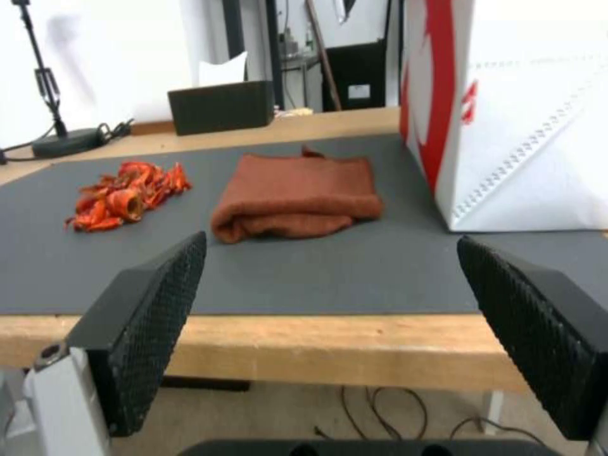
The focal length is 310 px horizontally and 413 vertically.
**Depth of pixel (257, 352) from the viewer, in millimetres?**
around 195 millimetres

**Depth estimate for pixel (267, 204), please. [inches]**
around 11 inches

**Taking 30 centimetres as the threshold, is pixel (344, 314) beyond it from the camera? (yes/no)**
no

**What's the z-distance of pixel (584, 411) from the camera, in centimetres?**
around 7 centimetres

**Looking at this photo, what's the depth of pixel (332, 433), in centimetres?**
around 102 centimetres

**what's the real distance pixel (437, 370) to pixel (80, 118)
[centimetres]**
around 115 centimetres

